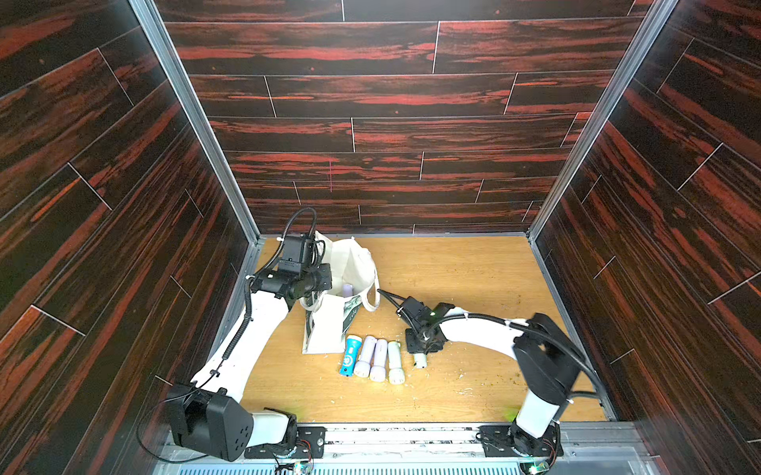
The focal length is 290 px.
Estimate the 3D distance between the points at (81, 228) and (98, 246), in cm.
4.3
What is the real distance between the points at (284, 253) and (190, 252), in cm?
44.3
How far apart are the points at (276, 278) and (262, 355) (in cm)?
13.9
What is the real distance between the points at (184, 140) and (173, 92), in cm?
11.9
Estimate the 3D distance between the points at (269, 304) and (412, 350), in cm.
43.9
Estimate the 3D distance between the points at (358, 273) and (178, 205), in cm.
53.4
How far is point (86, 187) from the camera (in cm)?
55.1
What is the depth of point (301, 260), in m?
0.605
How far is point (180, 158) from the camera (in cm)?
81.5
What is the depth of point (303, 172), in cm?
100.1
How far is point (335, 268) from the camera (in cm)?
100.2
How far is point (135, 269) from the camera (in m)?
0.658
